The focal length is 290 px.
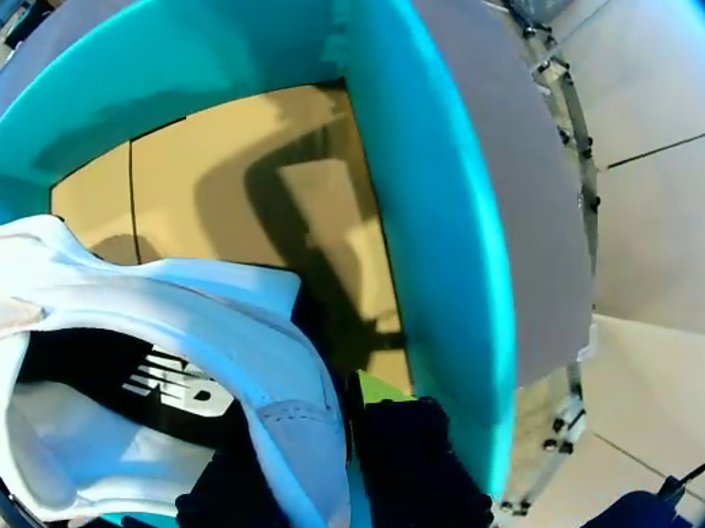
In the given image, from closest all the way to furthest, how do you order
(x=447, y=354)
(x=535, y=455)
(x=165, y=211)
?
(x=447, y=354)
(x=165, y=211)
(x=535, y=455)

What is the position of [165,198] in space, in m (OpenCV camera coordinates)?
(-0.160, -0.056, 0.205)

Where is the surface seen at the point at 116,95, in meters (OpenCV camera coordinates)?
(-0.177, -0.129, 0.133)

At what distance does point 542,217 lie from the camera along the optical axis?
241mm

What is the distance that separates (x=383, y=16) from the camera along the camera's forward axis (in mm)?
97

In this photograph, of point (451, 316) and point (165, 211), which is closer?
point (451, 316)

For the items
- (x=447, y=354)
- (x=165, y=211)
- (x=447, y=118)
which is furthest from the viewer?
(x=165, y=211)

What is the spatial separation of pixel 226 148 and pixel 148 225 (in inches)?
3.80

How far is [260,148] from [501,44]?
0.315 metres

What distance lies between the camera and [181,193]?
20.6 centimetres

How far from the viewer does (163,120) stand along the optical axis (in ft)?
0.641

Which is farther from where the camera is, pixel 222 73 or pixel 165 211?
pixel 165 211

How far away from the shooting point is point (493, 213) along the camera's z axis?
8.6 centimetres

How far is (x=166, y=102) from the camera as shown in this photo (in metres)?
0.174

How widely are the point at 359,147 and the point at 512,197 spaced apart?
0.151 m

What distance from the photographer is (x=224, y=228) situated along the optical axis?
21.0 cm

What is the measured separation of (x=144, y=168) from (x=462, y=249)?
0.264 m

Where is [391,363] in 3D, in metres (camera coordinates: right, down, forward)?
(0.032, 0.080, 0.221)

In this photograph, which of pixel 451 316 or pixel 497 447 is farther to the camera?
pixel 451 316

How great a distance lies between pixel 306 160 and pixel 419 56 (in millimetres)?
144

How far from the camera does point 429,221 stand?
0.127 metres

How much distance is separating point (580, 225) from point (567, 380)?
1419mm

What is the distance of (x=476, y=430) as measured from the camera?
10.9 centimetres
